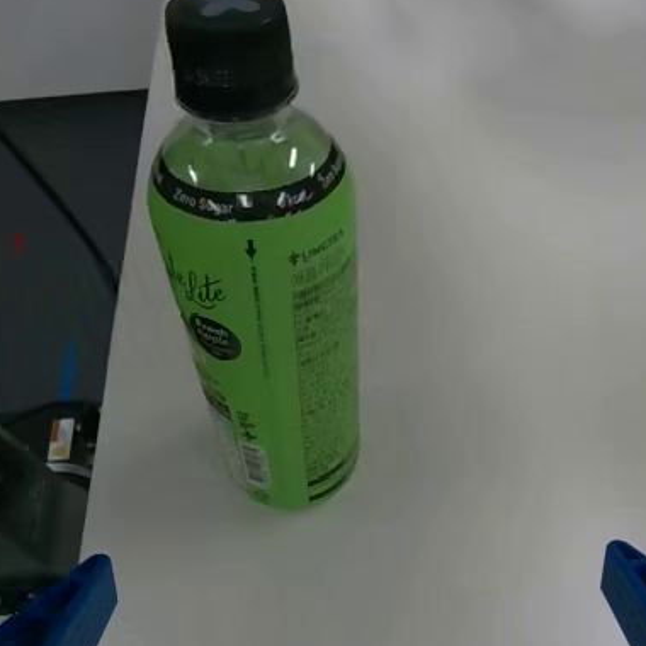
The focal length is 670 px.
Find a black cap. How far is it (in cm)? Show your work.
Location: (226, 43)
Edge pixels: (171, 60), (289, 42)
Size in the image = sqrt((289 - 171)^2 + (60 - 42)^2) = 119 px
Physical size: about 2.9 cm
Depth = focal length * physical size / size in the image = 670 * 2.9 / 119 = 16.3 cm
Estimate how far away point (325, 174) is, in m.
0.187
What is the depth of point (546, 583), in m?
0.281
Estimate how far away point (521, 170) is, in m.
0.471
